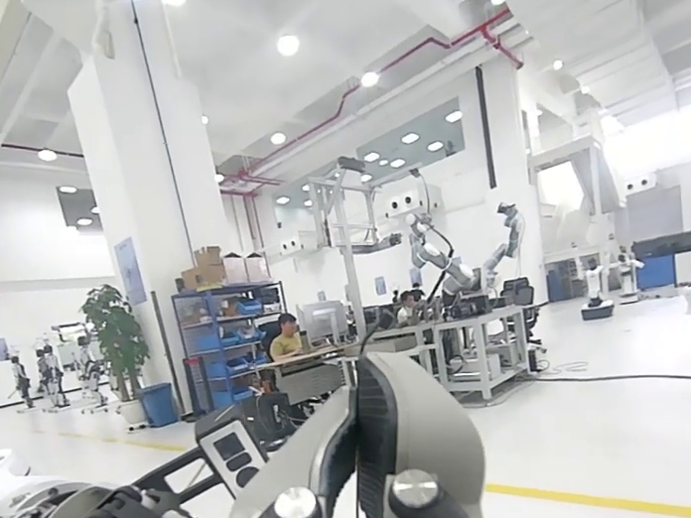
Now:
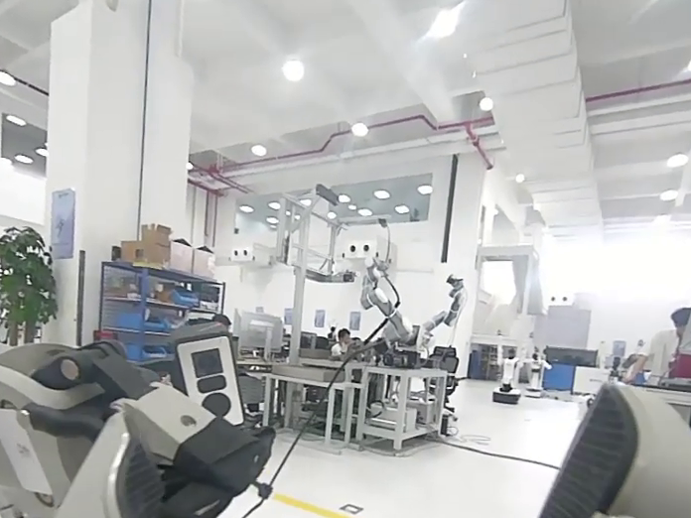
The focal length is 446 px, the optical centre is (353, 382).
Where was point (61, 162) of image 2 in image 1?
[111, 216]
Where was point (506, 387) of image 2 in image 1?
[595, 301]
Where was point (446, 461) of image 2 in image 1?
[543, 399]
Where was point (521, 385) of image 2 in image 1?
[613, 294]
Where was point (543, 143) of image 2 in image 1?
[576, 14]
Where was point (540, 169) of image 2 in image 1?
[579, 46]
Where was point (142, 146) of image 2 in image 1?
[174, 176]
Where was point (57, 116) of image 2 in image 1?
[96, 175]
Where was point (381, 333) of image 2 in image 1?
[442, 287]
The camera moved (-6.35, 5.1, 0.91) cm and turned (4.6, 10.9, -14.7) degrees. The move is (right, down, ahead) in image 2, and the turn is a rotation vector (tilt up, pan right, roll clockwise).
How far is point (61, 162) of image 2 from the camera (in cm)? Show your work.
In image 1: (111, 216)
Lens distortion: small
With the camera's turn undone = (111, 216) rotated by (-4.6, -10.9, 14.7) degrees = (52, 167)
Disparity in x = 52 − 61 = -9 px, too small to triangulate
Estimated depth ≈ 471.3 cm
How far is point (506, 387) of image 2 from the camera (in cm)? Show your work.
In image 1: (595, 301)
Lens distortion: small
With the camera's turn undone = (595, 301) rotated by (-4.6, -10.9, 14.7) degrees = (501, 390)
Disparity in x = 501 − 506 = -5 px, too small to triangulate
Estimated depth ≈ 719.9 cm
